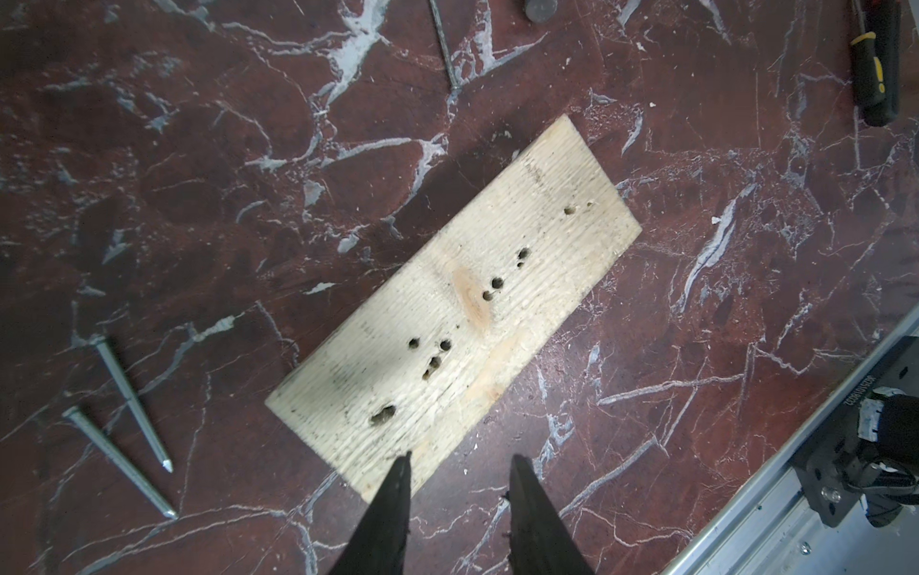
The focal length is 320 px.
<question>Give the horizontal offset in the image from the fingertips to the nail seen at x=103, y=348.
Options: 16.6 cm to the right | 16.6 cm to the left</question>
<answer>16.6 cm to the left</answer>
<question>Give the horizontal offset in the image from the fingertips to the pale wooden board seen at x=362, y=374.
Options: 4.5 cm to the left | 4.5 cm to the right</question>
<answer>4.5 cm to the left</answer>
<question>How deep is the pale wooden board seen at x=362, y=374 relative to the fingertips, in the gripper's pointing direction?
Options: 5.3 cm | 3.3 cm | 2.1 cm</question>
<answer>5.3 cm</answer>
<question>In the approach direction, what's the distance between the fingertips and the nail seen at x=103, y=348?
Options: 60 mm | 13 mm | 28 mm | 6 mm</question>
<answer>60 mm</answer>
